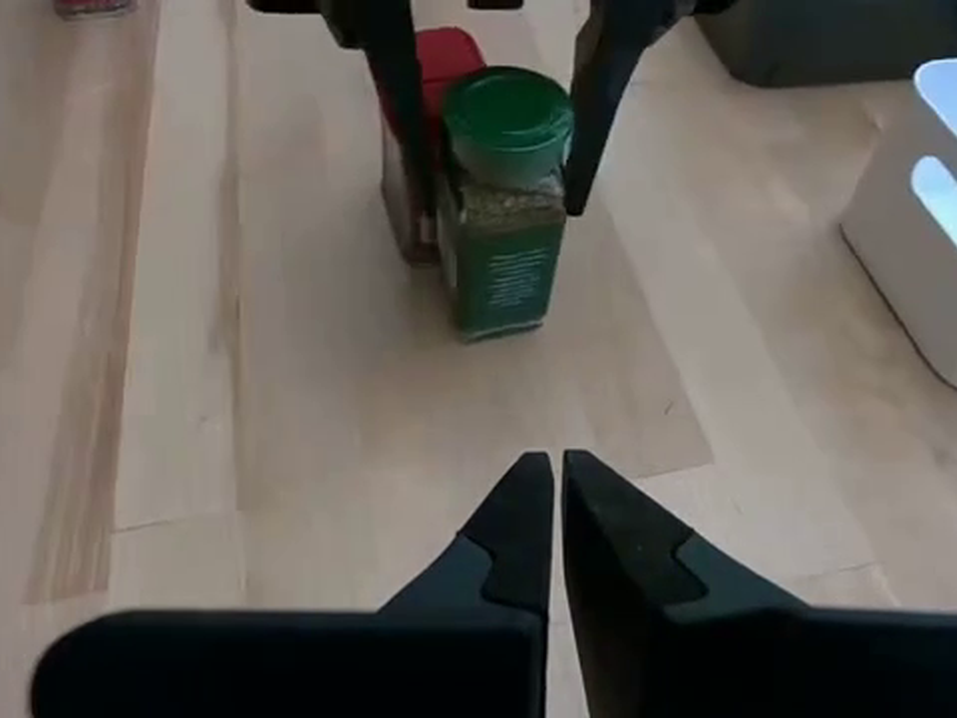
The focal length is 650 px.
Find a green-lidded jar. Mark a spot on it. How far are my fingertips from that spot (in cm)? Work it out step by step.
Where the fingertips would meet: at (552, 471), depth ~ 10.9 cm
Green-lidded jar: at (507, 106), depth ~ 21.3 cm
Ahead = object depth - fingertip depth = 21.3 - 10.9 = 10.4 cm
Right of the fingertips ~ -0.5 cm
Down from the fingertips ~ -10.3 cm
Straight-line distance = sqrt(ahead**2 + right**2 + down**2) = sqrt(10.4**2 + (-0.5)**2 + (-10.3)**2) = 14.6 cm
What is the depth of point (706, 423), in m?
0.276
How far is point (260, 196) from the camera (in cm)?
33.1
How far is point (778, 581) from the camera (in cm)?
24.1
